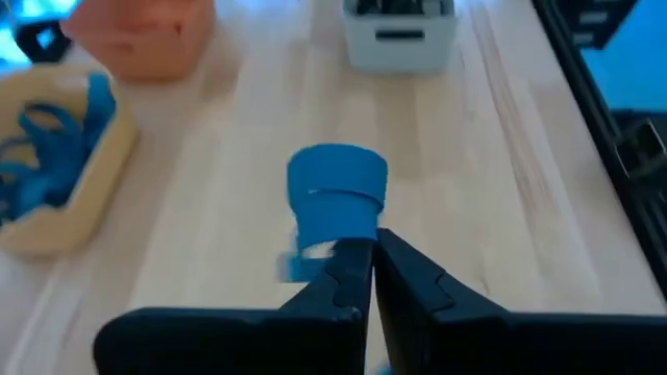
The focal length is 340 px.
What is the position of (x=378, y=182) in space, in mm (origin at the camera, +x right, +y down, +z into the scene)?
(13, -3, 107)

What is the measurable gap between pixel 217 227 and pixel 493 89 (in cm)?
36.3

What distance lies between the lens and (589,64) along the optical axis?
1.390 ft

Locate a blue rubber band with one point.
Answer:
[336, 190]

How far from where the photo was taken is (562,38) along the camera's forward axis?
451 millimetres

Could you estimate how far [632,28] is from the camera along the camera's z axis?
2.248 feet

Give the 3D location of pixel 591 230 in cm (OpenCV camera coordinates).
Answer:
(24.1, 3.8, 31.6)

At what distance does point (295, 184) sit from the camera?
0.353 ft

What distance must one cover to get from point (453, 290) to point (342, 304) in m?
0.024

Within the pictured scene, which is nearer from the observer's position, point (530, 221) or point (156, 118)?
point (530, 221)

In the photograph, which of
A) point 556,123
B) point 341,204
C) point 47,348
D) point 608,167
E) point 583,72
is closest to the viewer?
point 341,204

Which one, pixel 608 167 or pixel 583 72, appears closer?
pixel 608 167

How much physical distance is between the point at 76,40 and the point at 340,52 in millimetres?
331

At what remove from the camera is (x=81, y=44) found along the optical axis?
1.365 feet

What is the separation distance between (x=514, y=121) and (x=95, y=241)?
0.477m

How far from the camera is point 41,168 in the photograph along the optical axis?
351 mm

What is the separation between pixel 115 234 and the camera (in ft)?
1.152

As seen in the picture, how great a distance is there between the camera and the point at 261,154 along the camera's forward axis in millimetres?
390
